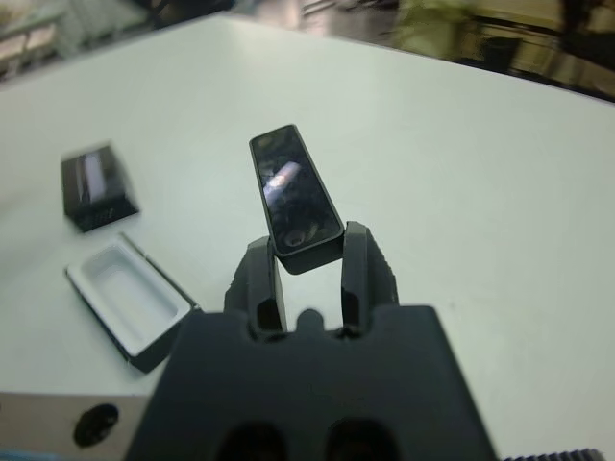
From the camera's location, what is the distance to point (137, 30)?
3.019 metres

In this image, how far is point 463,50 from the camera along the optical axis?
2.073 meters

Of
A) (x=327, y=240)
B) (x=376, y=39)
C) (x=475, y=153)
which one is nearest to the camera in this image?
(x=327, y=240)

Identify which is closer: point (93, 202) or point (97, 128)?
point (93, 202)

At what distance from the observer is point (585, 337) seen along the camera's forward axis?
181mm

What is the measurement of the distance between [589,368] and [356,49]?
2.013ft

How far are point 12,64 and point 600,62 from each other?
4262 mm

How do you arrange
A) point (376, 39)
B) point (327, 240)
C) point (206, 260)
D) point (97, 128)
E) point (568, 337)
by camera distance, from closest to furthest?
point (327, 240) < point (568, 337) < point (206, 260) < point (97, 128) < point (376, 39)

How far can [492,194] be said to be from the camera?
27.1 centimetres

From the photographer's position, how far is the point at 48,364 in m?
0.184

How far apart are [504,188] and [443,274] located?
129 millimetres

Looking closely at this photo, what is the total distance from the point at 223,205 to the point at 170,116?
0.232m

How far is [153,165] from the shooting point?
12.98 inches

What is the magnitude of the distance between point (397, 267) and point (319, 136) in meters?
0.210

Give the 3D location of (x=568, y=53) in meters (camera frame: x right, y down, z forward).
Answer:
(1.389, -1.070, 1.518)

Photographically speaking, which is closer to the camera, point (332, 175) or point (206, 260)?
point (206, 260)

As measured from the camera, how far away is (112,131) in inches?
15.45

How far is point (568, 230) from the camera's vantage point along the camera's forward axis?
0.238m

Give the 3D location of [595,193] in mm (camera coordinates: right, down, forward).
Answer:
(263, -50, 265)

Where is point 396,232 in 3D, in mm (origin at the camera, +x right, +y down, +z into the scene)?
(68, -12, 245)

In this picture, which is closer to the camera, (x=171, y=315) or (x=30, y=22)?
(x=171, y=315)

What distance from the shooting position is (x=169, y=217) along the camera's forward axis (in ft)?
0.889

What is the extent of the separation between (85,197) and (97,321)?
0.123 m
